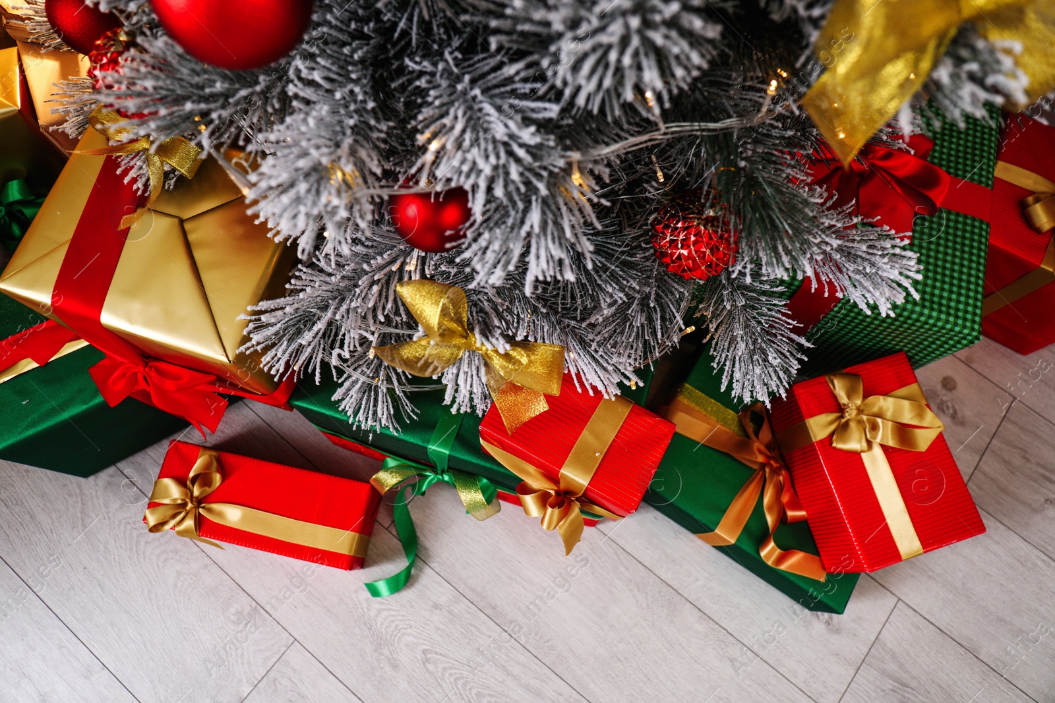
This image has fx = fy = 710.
Say the depth of the small red gift box near (263,506). Use a full sentence.
Answer: The distance from the camera to the small red gift box near (263,506) comes out to 26.7 inches.
Estimate the distance from the camera to the green checkered gift box near (932,244). Use a full sentence.
Answer: The green checkered gift box near (932,244) is at a depth of 24.6 inches.
How far would I have to move to get from the green checkered gift box near (932,244) to the green gift box with gold ribbon near (740,492) in a straight line? Use a full sentence.
Answer: The Euclidean distance from the green checkered gift box near (932,244) to the green gift box with gold ribbon near (740,492) measures 10.9 inches.
Say whether point (926,317) sits closer to the lens than point (838,113) does. Return a boolean.
Answer: false
Estimate the distance from the camera to the green gift box with gold ribbon near (740,492). Use a full sentence.
Answer: The green gift box with gold ribbon near (740,492) sits 26.2 inches from the camera.
What's the distance to point (60,277) from the camera position? Use a full sentence.
Answer: Point (60,277) has a depth from the camera of 22.1 inches.
How far does point (1048,316) lie from the point of view of this shot? Use a full sentence.
Answer: The estimated depth of point (1048,316) from the camera is 29.4 inches.
